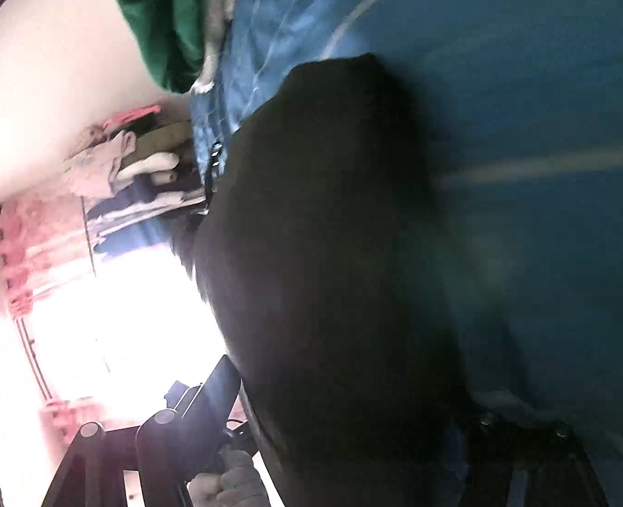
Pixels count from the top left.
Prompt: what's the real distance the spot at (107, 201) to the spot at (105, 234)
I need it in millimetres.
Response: 226 mm.

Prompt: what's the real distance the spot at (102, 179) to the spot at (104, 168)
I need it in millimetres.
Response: 66 mm.

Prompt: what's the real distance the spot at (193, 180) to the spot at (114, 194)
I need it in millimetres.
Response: 546 mm.

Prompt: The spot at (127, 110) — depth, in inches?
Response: 54 in.

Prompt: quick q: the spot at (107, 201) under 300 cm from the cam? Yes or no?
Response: Yes.

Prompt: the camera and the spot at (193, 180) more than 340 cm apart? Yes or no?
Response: No.

